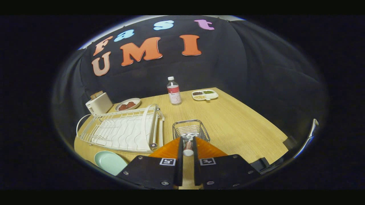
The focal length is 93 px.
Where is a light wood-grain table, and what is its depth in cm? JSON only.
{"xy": [234, 125], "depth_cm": 32.1}
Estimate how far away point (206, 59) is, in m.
0.626
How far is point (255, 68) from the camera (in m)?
0.531
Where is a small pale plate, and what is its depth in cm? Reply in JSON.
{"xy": [128, 104], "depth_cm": 58.4}
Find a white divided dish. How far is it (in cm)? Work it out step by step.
Location: (204, 95)
Opposite edges: (191, 95), (218, 95)
Apparent span = 218 - 191 = 27 px
True span ≈ 17.3 cm
Distance from the camera = focal length · true span / apparent span = 93 · 17.3 / 27 = 59.6 cm
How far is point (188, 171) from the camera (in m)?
0.173
